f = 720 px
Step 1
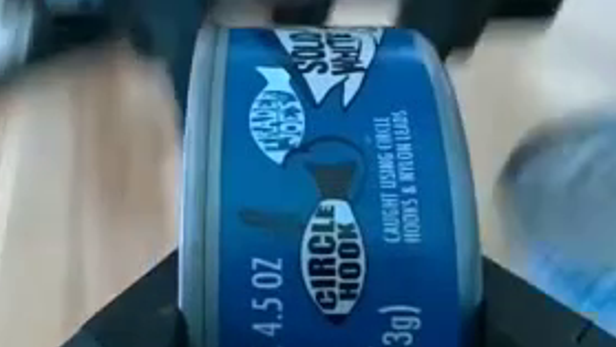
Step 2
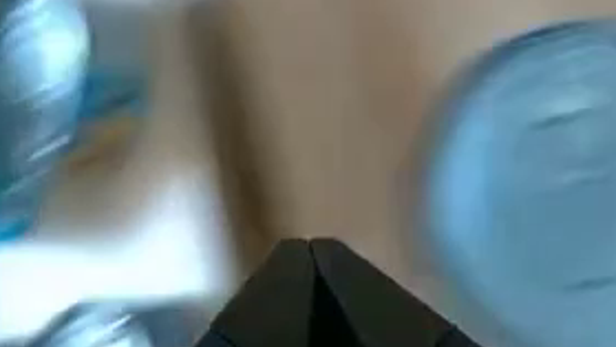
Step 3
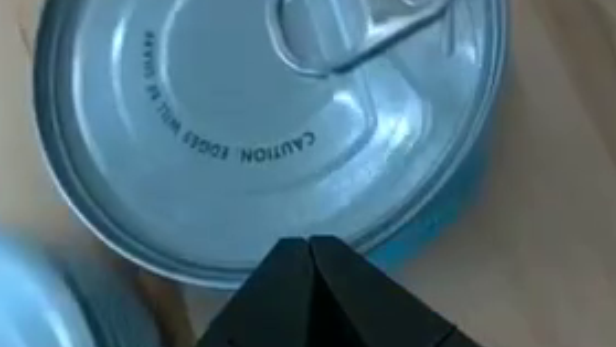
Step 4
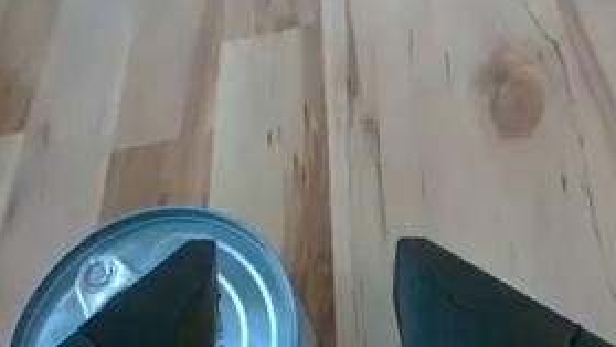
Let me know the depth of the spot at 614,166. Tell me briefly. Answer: The spot at 614,166 sits about 22.6 centimeters away.
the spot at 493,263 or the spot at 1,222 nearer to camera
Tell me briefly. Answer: The spot at 493,263.
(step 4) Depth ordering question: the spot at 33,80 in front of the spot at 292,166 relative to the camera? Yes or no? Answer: no
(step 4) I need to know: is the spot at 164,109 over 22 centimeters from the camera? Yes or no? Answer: yes
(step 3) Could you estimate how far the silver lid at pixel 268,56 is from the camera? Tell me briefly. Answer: It's 12.3 centimeters away.
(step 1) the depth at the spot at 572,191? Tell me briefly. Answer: Approximately 25.1 centimeters.
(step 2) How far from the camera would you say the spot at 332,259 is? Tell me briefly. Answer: Close to 9.7 centimeters.
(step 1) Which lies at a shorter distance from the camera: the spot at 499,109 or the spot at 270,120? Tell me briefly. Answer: The spot at 270,120 sits closer.
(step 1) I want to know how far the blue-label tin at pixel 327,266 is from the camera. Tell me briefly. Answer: Looks like 7.9 centimeters.
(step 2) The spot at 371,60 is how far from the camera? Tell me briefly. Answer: 25.5 centimeters from the camera.
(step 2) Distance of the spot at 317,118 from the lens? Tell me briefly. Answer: Estimated at 27.1 centimeters.
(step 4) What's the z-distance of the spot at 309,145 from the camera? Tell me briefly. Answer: It's about 25.9 centimeters away.
